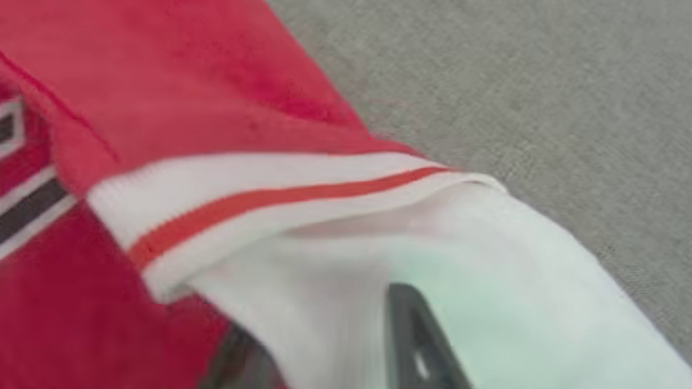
Pick the nearer of the surface at (669, 36) and the surface at (610, 257).
Going with the surface at (610, 257).
What is the distance between the camera and the surface at (432, 123)?
About 0.183 m.
If I'm looking through this camera, how far away is the surface at (397, 85)?
About 0.183 m.
The surface at (514, 77) — depth?
Maybe 0.199 m.
the depth at the surface at (376, 16)?
It's 0.188 m away.
Not the pixel distance, the real one: how far is the surface at (397, 85) from the surface at (397, 71)?
Estimated: 0.005 m.
What's the depth to the surface at (397, 71)?
Its depth is about 0.184 m.
